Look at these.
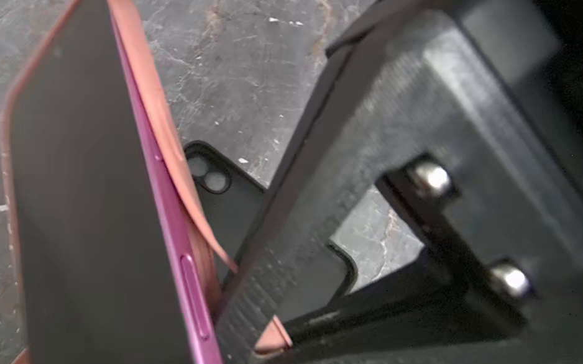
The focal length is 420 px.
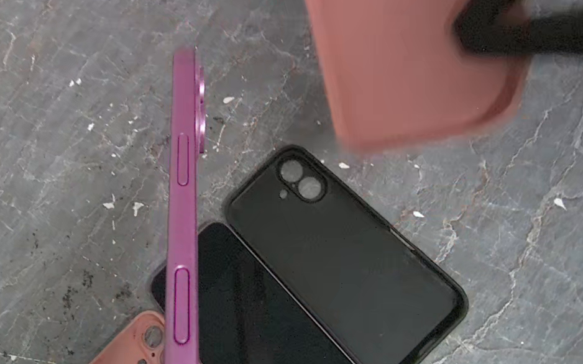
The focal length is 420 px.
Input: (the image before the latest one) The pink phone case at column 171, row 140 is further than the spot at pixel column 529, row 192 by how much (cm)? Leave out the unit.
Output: 4
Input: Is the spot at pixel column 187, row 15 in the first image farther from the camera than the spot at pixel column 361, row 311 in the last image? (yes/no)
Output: yes
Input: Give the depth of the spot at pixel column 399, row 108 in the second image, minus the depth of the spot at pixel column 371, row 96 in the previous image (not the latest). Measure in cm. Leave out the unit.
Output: 13
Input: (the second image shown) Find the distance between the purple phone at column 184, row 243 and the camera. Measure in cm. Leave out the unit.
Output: 9
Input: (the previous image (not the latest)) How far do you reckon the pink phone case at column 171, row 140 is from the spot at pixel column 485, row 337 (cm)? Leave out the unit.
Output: 8
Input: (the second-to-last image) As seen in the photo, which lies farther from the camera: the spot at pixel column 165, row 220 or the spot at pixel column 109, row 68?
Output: spot at pixel column 109, row 68
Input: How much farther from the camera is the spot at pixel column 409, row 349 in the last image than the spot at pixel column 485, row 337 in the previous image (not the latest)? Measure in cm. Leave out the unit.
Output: 19
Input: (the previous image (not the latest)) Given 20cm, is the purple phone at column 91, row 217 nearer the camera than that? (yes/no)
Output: yes
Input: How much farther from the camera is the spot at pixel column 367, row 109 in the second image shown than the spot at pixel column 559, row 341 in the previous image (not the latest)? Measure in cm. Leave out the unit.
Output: 13
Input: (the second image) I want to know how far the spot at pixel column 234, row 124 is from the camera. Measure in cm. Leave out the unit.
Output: 34
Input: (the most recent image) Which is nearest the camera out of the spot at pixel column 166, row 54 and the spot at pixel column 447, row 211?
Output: spot at pixel column 447, row 211
